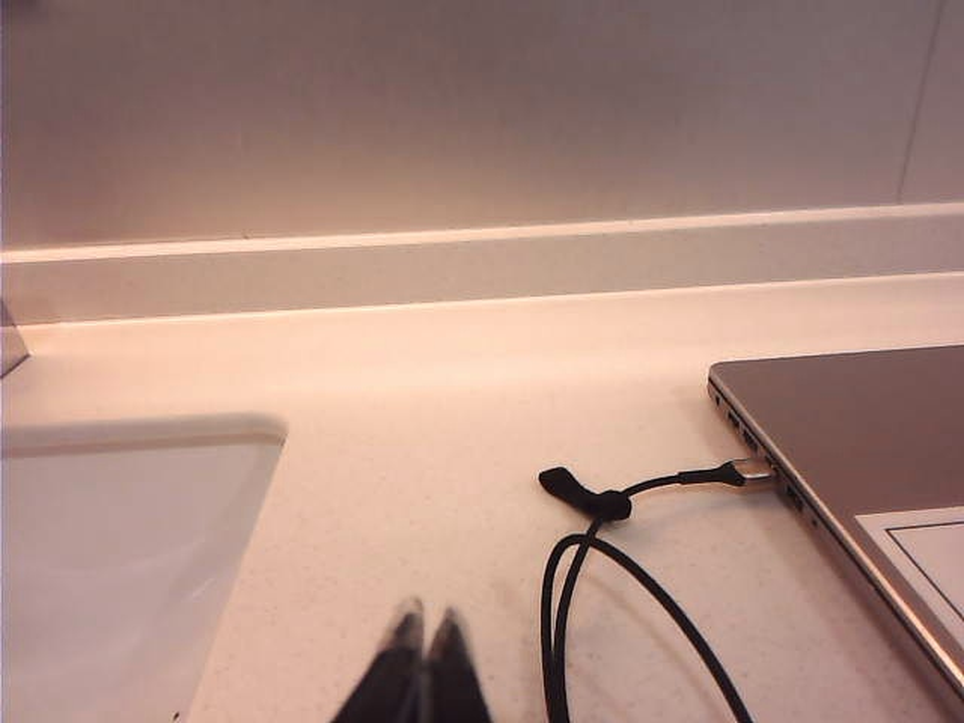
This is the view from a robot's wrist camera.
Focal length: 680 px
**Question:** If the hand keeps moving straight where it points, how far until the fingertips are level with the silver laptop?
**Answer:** ~7.4 inches

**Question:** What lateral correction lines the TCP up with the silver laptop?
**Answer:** Right: 6.6 inches

